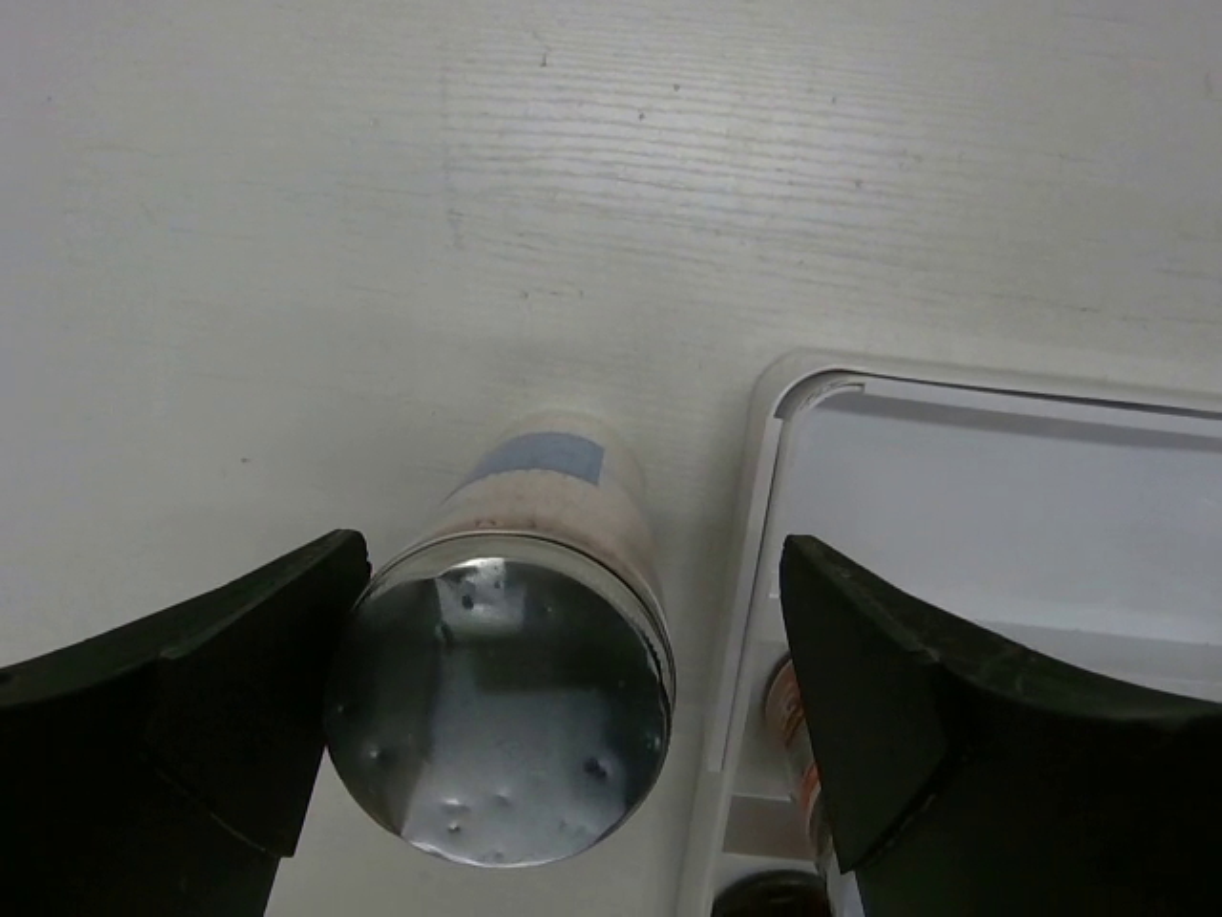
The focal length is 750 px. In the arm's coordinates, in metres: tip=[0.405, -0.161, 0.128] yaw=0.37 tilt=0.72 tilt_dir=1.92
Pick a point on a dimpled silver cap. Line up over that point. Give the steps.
Dimpled silver cap: at (497, 717)
Spot straight below the gripper: (569, 550)
Gap right in the picture: about -0.011 m
Gap up in the picture: about -0.016 m
Picture right, in the arm's axes = (cos(yaw), sin(yaw)) = (cos(0.37), sin(0.37)) = (0.932, 0.362)
Picture up, in the arm's axes = (-sin(yaw), cos(yaw)) = (-0.362, 0.932)
Move = gap right * picture right + gap up * picture up = -0.011 * (0.932, 0.362) + (-0.016) * (-0.362, 0.932) = (-0.004, -0.019) m
Goal = tip + move = (0.405, -0.161) + (-0.004, -0.019) = (0.401, -0.180) m
Length of the move = sqrt((-0.004)^2 + (-0.019)^2) = 0.019 m
Lined up before moving (within 0.02 m)? 0.019 < 0.02, so yes
